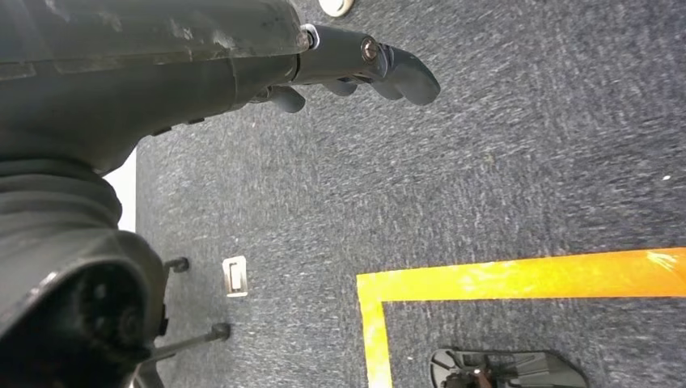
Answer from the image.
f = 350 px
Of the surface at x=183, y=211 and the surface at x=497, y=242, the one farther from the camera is the surface at x=183, y=211.
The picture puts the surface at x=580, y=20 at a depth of 507 millimetres.
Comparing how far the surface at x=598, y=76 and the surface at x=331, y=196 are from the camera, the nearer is the surface at x=598, y=76.
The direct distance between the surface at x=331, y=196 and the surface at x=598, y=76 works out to 531 millimetres.
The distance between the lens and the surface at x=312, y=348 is 816 millimetres.
